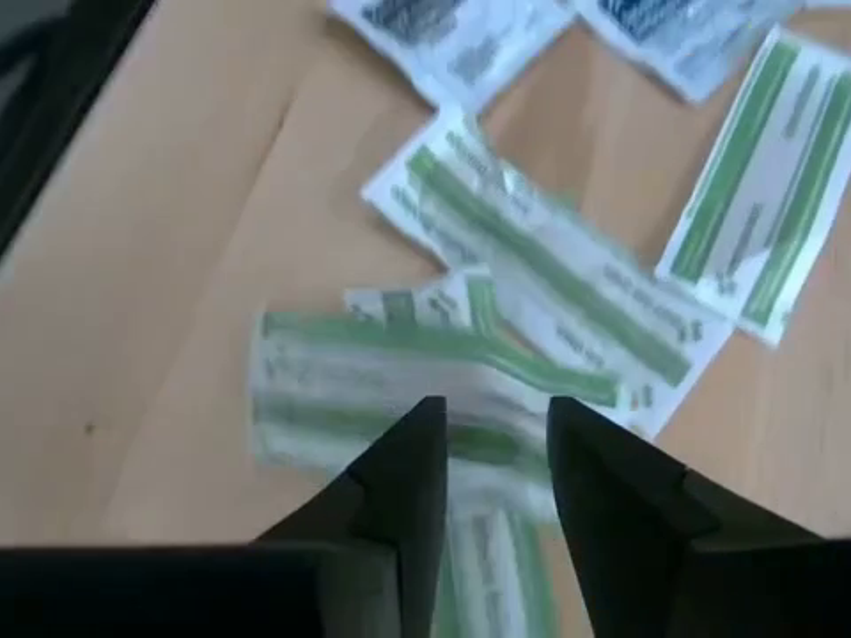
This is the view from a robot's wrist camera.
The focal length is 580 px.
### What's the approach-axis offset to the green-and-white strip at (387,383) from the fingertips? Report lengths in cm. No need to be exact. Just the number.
2

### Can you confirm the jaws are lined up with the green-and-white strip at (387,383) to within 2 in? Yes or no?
yes

